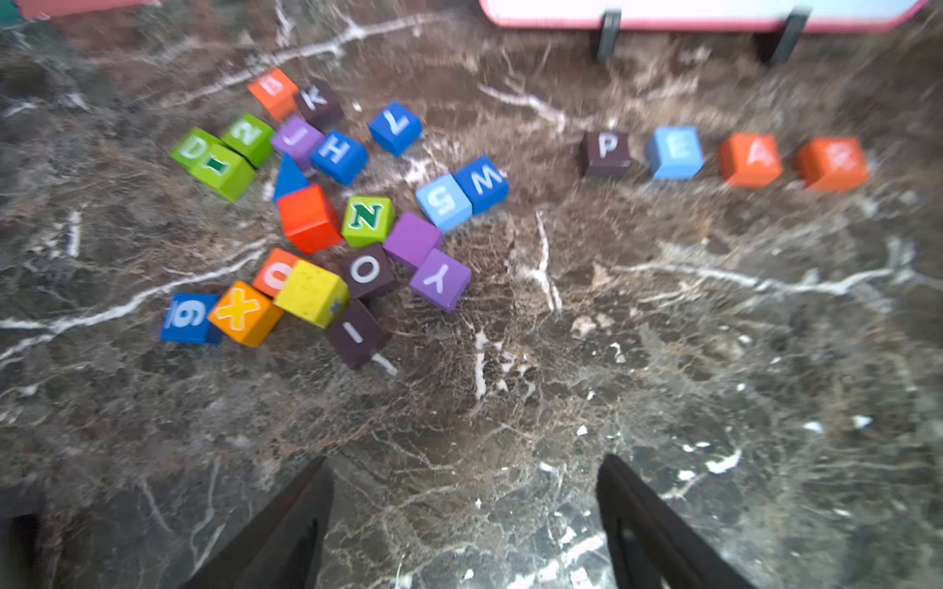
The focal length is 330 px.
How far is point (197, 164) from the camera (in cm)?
24.4
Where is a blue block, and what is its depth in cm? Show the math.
Pixel: (188, 326)
Endpoints: (190, 342), (194, 294)
Size in pixels = √((194 - 190)² + (342 - 294)²) = 48 px
Real size ≈ 3.0 cm
Depth = focal length · real size / size in pixels = 330 · 3.0 / 48 = 20.6 cm
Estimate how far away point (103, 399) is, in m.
0.21
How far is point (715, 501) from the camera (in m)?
0.18
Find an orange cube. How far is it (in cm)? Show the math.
Pixel: (830, 160)
Endpoints: (825, 138), (839, 190)
Size in pixels = √((839 - 825)² + (190 - 138)²) = 54 px
Real size ≈ 3.7 cm
Depth = focal length · real size / size in pixels = 330 · 3.7 / 54 = 22.6 cm
